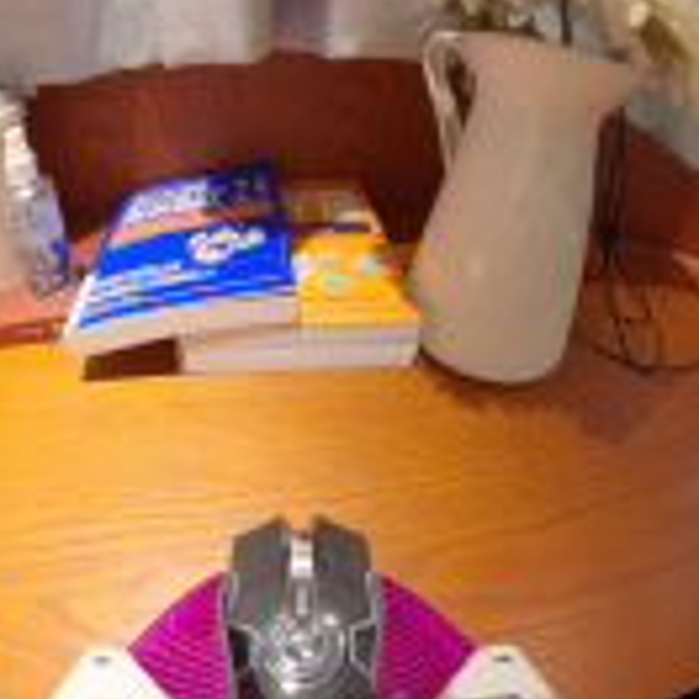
The picture puts the spot at pixel (495, 442) at a depth of 26.8cm.
The spot at pixel (558, 129) lies at roughly 20.9cm from the camera.
The distance between the camera and the spot at pixel (643, 230) comes out to 51.9cm.
The spot at pixel (325, 346) appears at a camera distance of 28.7cm.
